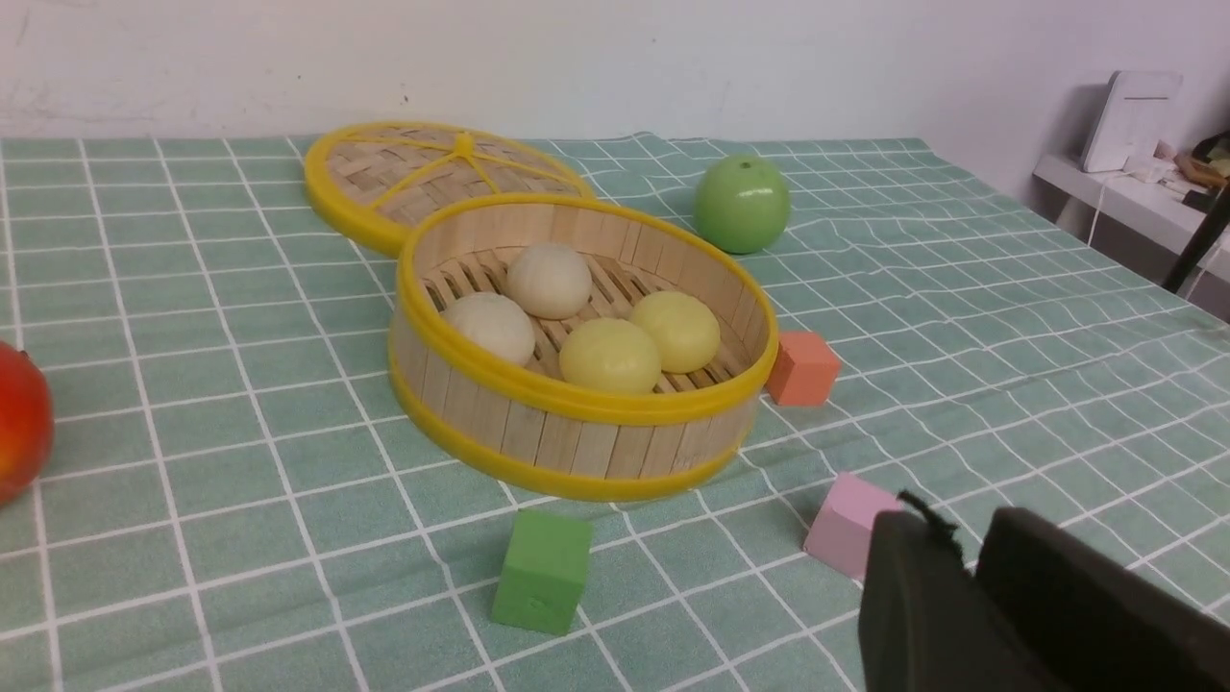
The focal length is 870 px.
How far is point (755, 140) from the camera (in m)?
1.01
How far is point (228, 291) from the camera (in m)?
0.52
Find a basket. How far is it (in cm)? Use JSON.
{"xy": [578, 441], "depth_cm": 42.6}
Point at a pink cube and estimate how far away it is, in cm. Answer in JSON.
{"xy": [841, 525], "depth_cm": 42.7}
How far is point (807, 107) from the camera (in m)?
1.02
